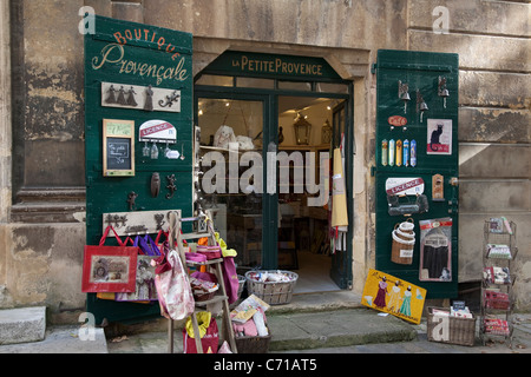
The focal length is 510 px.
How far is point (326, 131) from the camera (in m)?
7.203
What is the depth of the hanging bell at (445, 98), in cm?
639.8
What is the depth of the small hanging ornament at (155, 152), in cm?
530.1
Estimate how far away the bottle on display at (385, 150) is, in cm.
634.8
